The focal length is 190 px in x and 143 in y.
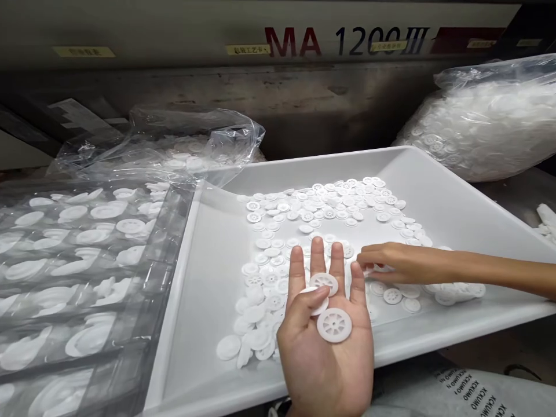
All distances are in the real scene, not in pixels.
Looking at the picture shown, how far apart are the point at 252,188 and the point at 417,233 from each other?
0.37 meters

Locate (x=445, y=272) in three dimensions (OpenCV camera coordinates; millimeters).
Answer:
(184, 95, 172)

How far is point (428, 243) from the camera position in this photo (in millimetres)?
291

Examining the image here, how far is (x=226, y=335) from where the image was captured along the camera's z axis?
242 millimetres

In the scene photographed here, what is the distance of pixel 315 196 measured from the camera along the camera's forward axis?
0.42 meters

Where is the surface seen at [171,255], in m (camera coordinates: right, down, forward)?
(-0.136, 0.084, 0.286)

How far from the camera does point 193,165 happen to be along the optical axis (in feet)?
1.31

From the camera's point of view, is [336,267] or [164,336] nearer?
[336,267]

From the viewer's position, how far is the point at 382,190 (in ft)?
1.31

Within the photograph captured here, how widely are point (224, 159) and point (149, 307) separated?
318mm

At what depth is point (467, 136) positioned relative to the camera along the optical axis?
27.5 cm

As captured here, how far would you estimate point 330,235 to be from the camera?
0.35m

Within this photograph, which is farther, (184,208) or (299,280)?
(184,208)

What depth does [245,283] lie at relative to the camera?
0.979 feet

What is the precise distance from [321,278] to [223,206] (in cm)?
27.2

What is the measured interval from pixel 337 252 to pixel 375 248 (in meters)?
0.10

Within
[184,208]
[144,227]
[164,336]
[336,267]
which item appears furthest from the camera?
[184,208]

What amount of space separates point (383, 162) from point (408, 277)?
1.096 feet

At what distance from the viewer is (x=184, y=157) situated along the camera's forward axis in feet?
1.30

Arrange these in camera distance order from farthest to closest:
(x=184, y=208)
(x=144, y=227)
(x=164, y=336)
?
1. (x=184, y=208)
2. (x=144, y=227)
3. (x=164, y=336)

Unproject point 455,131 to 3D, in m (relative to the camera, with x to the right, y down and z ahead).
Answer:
(0.332, -0.195, 0.288)

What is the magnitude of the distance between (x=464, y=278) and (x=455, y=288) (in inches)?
4.55
